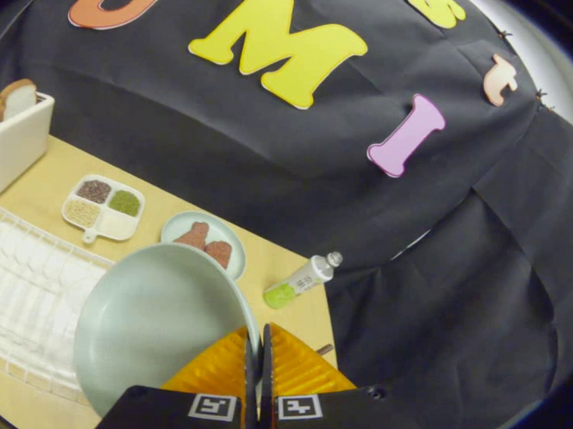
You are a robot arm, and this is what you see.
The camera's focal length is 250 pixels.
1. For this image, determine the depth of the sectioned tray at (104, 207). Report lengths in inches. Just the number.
17.2
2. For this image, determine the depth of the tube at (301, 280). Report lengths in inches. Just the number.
19.4
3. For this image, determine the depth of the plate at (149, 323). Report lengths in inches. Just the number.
7.2
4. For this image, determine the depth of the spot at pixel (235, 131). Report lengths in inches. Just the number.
23.6
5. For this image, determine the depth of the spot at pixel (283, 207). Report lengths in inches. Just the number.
30.2
